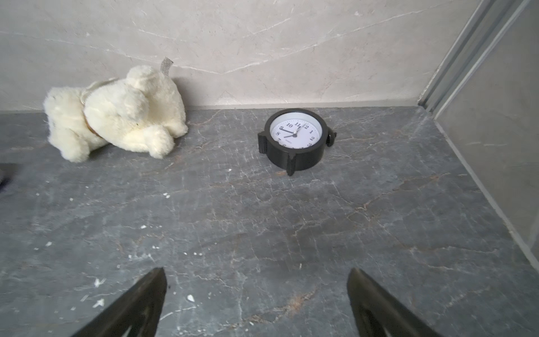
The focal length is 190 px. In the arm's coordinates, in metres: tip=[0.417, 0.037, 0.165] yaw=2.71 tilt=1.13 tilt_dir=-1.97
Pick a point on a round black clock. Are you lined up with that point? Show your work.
Round black clock: pixel (294, 140)
Spot straight below the gripper: (270, 305)
Error right in the picture ≈ 0.046 m
Error up in the picture ≈ 0.197 m
Picture right, in the arm's axes = (cos(yaw), sin(yaw)) = (cos(2.71), sin(2.71)) = (-0.908, 0.418)
Picture up, in the arm's axes = (-sin(yaw), cos(yaw)) = (-0.418, -0.908)
Move = error right × picture right + error up × picture up = 0.046 × (-0.908, 0.418) + 0.197 × (-0.418, -0.908) = (-0.124, -0.160) m
Goal = tip + move = (0.417, 0.037) + (-0.124, -0.160) = (0.293, -0.123) m
Distance to move = √((-0.124)² + (-0.160)²) = 0.202 m
Lined up (within 0.02 m)? 0.202 ≥ 0.02, so no
